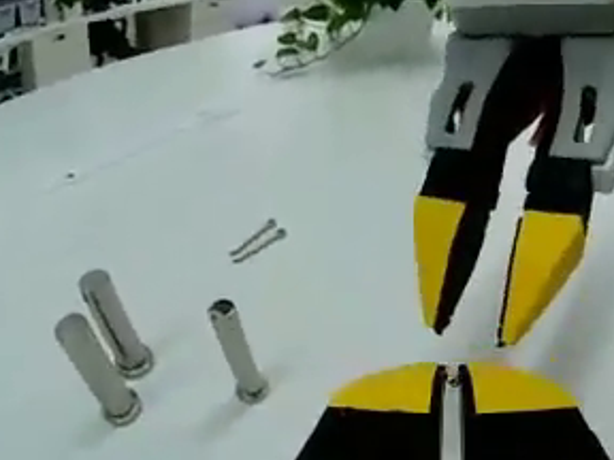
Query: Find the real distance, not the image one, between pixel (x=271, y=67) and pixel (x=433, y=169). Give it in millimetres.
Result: Approx. 729 mm
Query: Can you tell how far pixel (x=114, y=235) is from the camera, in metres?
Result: Approx. 0.375 m
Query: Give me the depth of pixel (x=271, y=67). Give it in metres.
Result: Approx. 0.827 m
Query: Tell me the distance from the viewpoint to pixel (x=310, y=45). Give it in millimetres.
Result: Approx. 740 mm
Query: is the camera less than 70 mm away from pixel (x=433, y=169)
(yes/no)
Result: No
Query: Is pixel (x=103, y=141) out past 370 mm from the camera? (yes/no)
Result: Yes
